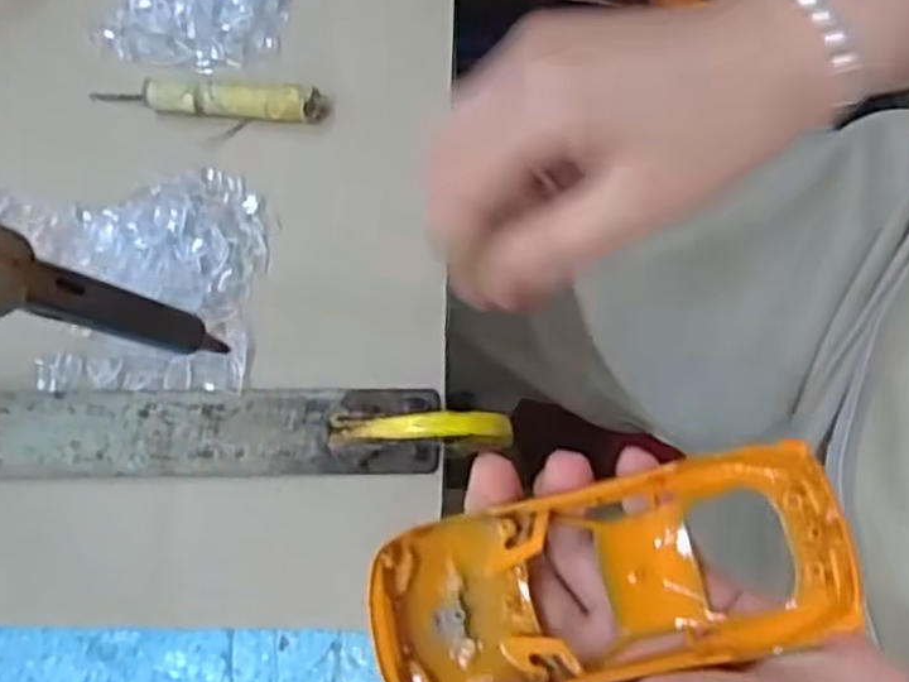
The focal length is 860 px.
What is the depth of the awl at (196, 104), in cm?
32.7
